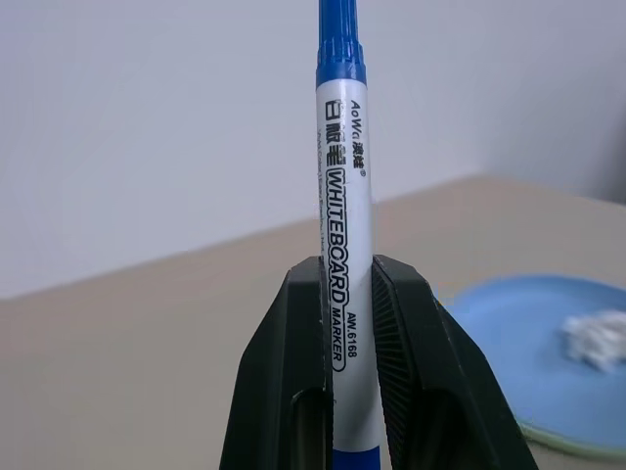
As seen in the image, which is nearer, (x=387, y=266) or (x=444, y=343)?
(x=444, y=343)

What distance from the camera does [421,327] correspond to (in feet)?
0.217

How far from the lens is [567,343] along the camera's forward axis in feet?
1.034

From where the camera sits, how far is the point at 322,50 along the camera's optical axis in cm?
9.3

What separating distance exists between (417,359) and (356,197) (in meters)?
0.042

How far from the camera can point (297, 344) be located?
63 millimetres

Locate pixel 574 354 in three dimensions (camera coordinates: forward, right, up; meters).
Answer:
(0.303, 0.209, -0.094)

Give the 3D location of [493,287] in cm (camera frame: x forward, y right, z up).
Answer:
(39.2, 18.4, -5.2)

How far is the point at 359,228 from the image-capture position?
9.0 cm

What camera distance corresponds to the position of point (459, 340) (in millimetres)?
65

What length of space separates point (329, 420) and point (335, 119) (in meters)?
0.064

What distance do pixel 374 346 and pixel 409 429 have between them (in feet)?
0.093

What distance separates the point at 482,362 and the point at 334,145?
5.5cm

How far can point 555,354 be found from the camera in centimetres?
30.6

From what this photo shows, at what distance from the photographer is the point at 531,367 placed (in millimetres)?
295

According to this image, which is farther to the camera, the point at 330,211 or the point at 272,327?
the point at 330,211

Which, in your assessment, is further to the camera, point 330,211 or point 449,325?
point 330,211

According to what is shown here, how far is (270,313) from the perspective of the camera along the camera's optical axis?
0.072 meters

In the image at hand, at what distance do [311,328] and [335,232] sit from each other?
31 millimetres

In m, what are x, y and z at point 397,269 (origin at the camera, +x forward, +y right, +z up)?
(0.082, 0.018, -0.007)

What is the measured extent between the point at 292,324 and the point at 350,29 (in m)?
0.071
